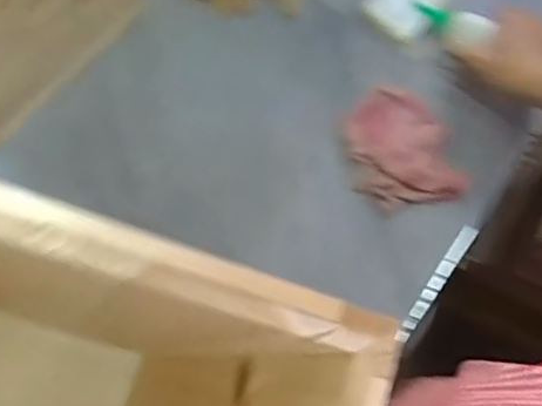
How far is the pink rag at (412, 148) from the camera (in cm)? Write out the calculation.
Edge pixels: (354, 182), (470, 182)
Actual size ~ 12.7 cm
Size in the image = 470 - 354 = 116 px
Focal length ~ 670 px
Depth = focal length * actual size / size in the image = 670 * 12.7 / 116 = 73.4 cm
